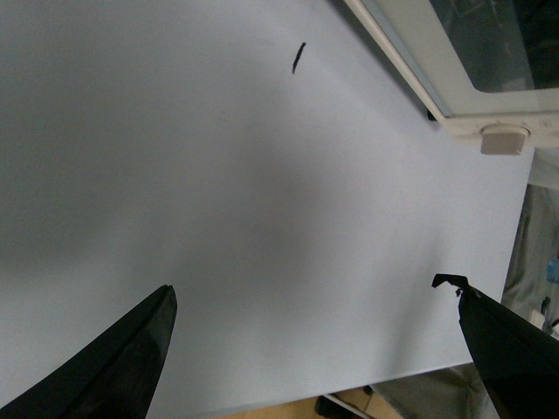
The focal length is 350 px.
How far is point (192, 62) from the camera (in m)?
0.163
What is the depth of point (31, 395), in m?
0.061
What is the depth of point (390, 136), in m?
0.299
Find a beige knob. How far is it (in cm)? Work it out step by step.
Position in the image: (504, 138)
Endpoints: (505, 125), (505, 154)
Size in the image = 154 - 125 = 29 px
Real size ≈ 2.4 cm
Depth = focal length · real size / size in the image = 350 · 2.4 / 29 = 29.0 cm
